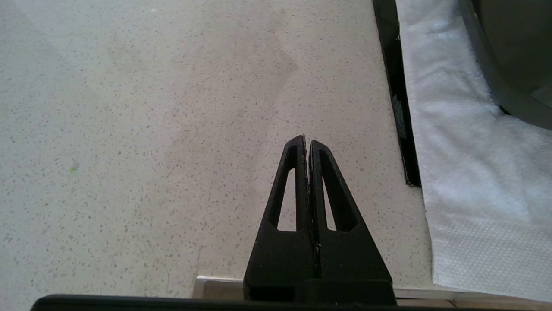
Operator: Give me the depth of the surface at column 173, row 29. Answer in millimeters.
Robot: Close to 364 mm.
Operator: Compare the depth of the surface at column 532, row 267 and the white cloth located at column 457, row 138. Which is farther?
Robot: The white cloth located at column 457, row 138 is the more distant one.
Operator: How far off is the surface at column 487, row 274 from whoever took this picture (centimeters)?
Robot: 23.3 cm, roughly.
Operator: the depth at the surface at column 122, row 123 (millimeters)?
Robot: 290 mm.
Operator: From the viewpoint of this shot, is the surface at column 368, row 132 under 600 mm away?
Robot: yes
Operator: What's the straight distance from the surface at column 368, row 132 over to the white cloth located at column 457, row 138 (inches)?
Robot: Roughly 3.6 in in a straight line.
